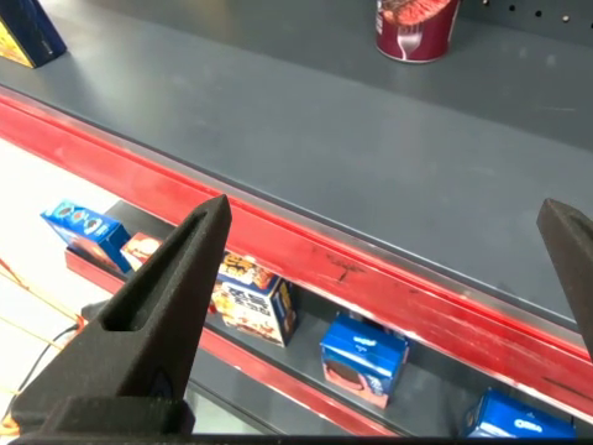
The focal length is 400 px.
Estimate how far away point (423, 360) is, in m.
0.566
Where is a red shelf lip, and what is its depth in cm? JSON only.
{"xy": [329, 261], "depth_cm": 27.2}
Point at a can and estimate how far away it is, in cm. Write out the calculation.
Pixel: (414, 24)
Endpoints: (377, 31), (451, 31)
Size in pixels = 451 − 377 = 74 px
Physical size ≈ 6.9 cm
Depth = focal length × physical size ÷ size in pixels = 400 × 6.9 ÷ 74 = 37.3 cm
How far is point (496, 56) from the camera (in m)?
0.388
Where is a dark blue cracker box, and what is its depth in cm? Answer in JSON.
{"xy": [93, 233], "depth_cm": 63.4}
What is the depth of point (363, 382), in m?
0.486
